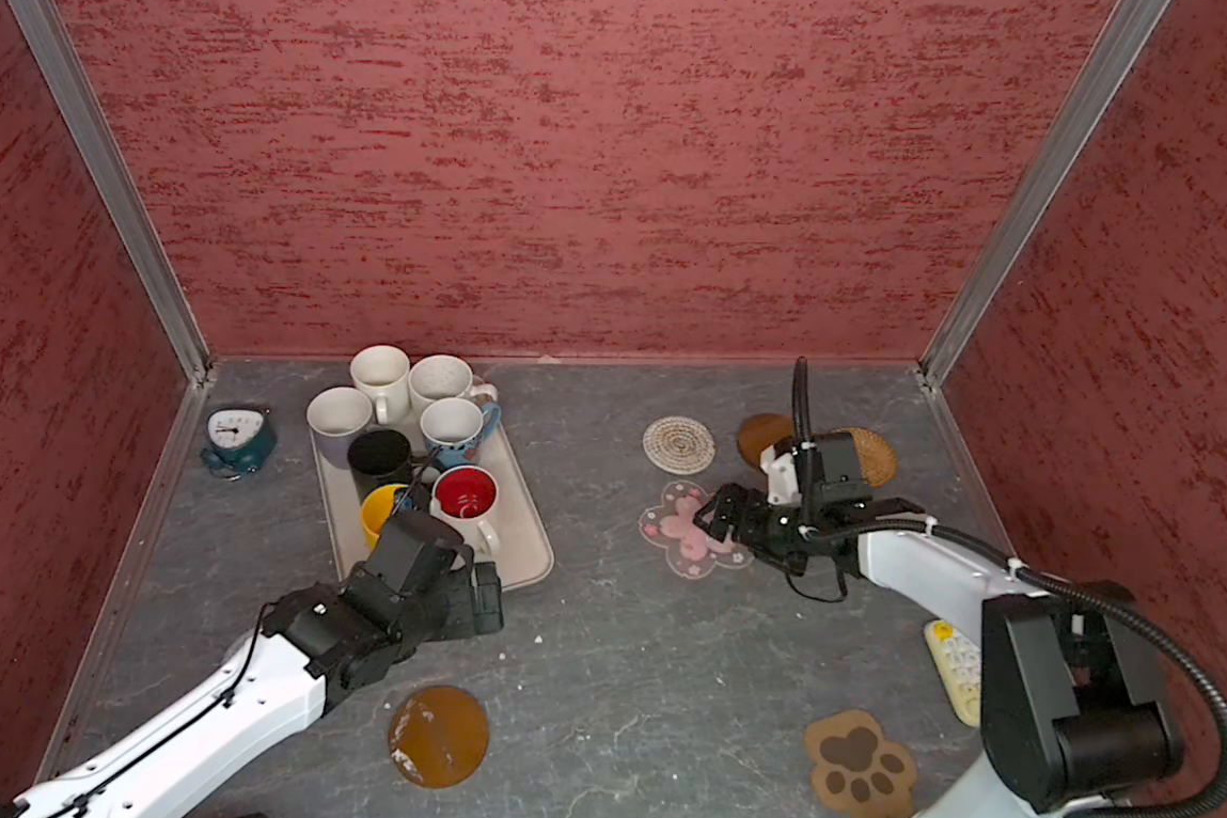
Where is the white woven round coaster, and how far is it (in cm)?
(680, 446), 112.9 cm
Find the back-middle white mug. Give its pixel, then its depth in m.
(382, 372), 1.124 m
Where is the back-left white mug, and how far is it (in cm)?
(336, 413), 107.8 cm
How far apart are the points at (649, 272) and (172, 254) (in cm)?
69.7
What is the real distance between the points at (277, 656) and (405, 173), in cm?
68.5
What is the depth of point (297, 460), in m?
1.120
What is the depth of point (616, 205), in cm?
103.9
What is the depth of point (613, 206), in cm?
103.9
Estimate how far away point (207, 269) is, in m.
1.141
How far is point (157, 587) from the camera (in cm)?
99.6
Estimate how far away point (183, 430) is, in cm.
121.6
